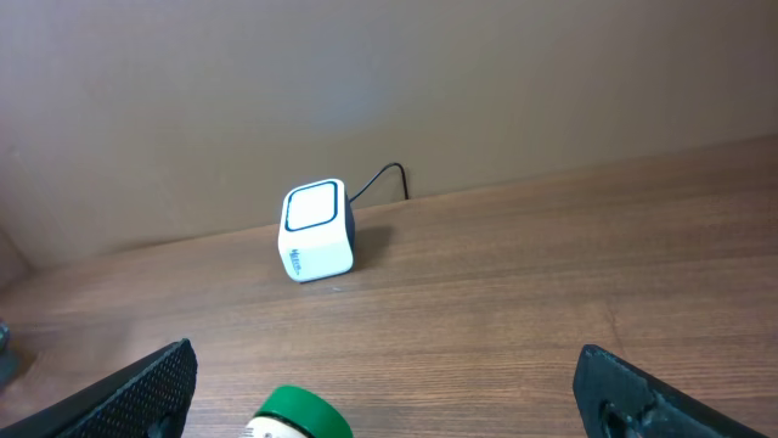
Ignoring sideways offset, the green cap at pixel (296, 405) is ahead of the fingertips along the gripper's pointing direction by 0.101m.
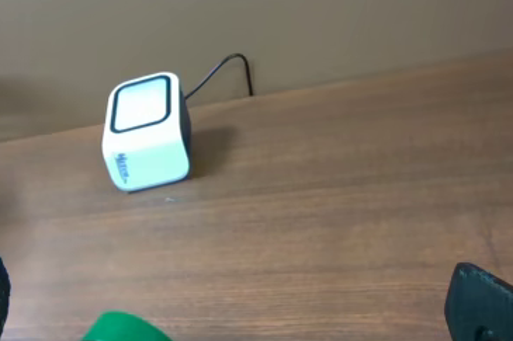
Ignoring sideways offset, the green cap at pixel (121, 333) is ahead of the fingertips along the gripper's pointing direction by 0.101m.
